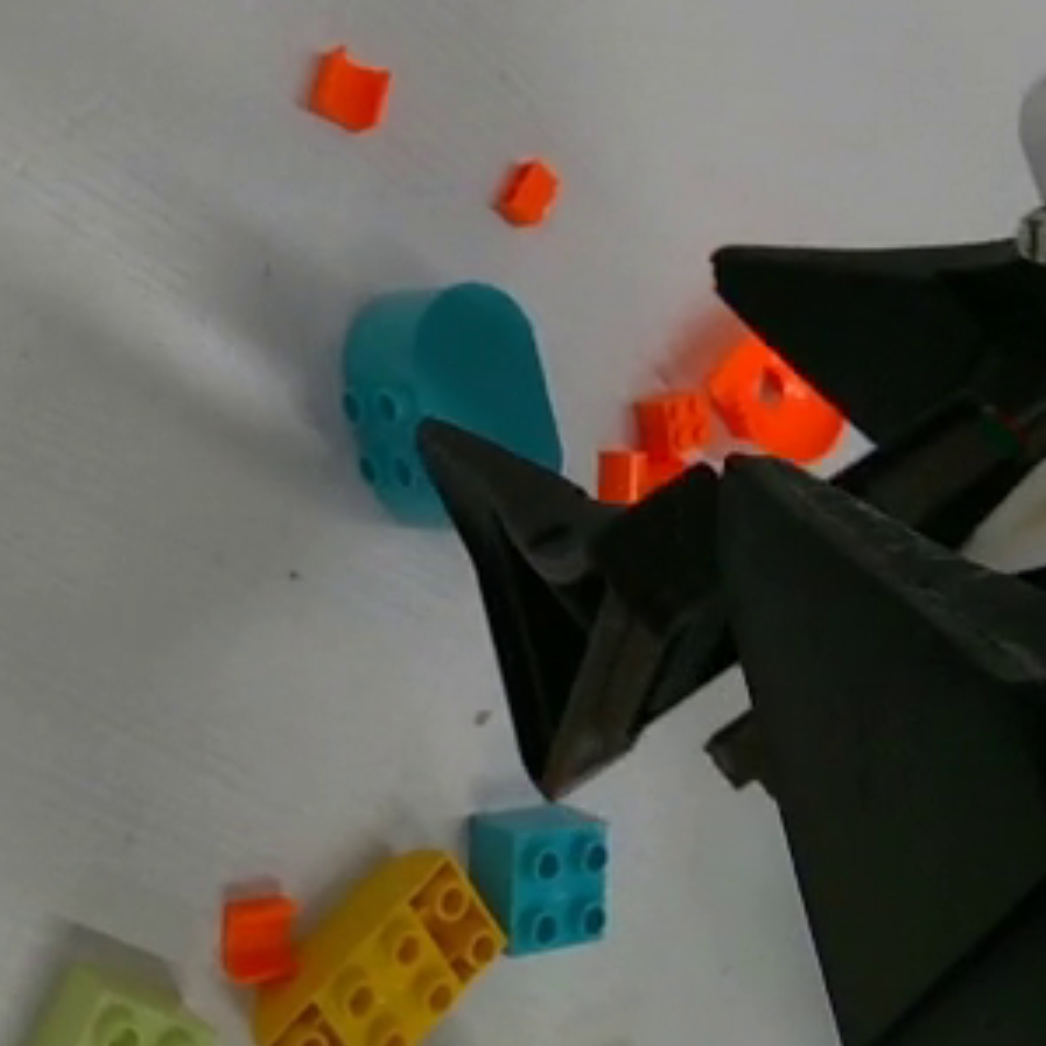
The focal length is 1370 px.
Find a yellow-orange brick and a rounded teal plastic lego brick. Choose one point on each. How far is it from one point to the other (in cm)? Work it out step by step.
Yellow-orange brick: at (404, 946), depth ≈ 32.7 cm
Rounded teal plastic lego brick: at (453, 355), depth ≈ 32.9 cm
Gap in the image plane ≈ 14.2 cm
Depth gap = 32.9 − 32.7 = 0.2 cm
Total distance = √(gap in the image plane² + depth gap²) = √(14.2² + 0.2²) = 14.2 cm
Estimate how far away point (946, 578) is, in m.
0.103
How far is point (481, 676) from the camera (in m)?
0.365
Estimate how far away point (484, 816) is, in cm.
36.2
